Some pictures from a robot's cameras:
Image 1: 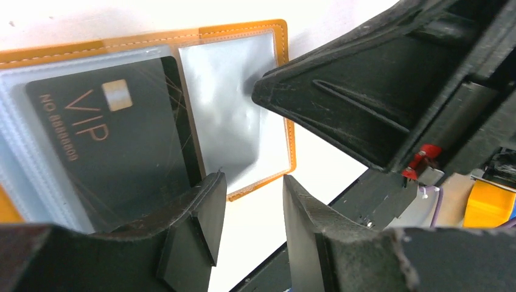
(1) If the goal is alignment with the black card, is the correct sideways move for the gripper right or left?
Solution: left
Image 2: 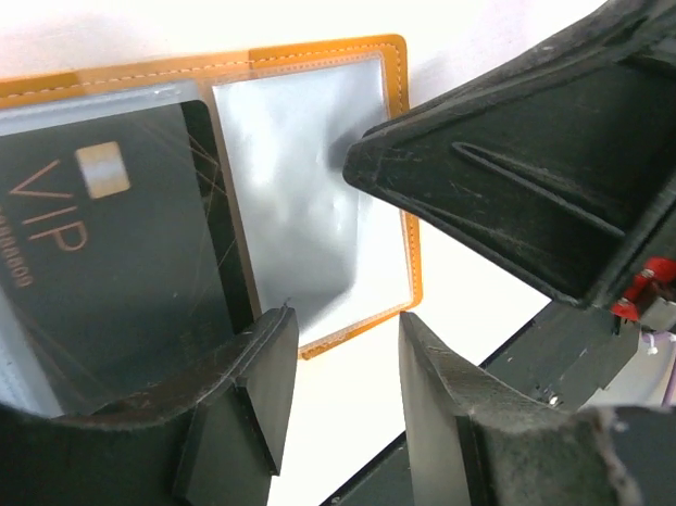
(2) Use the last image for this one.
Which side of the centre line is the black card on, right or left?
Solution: left
